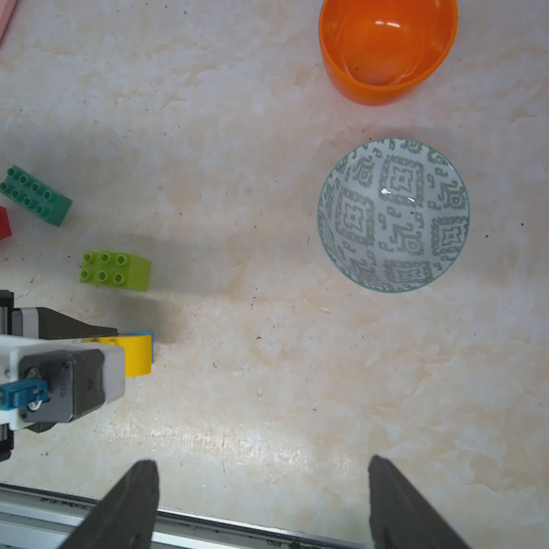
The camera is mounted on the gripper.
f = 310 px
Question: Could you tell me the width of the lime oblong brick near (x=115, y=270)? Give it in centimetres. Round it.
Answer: It measures about 3 cm.

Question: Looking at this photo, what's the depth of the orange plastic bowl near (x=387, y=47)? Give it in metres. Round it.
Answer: That's 0.28 m.

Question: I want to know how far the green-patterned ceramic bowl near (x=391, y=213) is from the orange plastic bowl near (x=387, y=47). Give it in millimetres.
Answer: My estimate is 144 mm.

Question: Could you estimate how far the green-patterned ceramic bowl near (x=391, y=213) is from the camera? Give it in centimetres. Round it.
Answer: Maybe 28 cm.

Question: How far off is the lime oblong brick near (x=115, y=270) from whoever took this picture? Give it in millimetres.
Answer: Approximately 291 mm.

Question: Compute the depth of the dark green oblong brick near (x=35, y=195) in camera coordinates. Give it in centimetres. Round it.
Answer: 32 cm, roughly.

